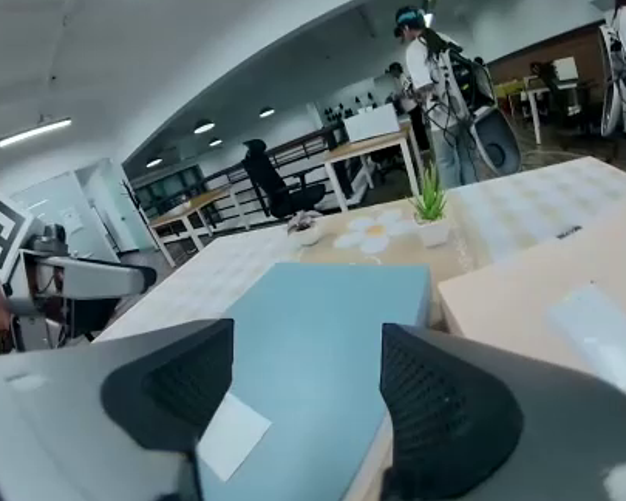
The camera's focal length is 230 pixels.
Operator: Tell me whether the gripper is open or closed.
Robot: The gripper is open, with a wide gap between its two fingers.
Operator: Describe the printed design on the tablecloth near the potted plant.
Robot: It has a large white flower with a yellow center, next to checkered areas.
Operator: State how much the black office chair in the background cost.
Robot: Can't tell from the photo.
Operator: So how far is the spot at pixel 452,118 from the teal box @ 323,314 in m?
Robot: I get 1.540m.
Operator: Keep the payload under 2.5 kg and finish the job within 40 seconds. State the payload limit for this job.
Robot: 2.5 kg
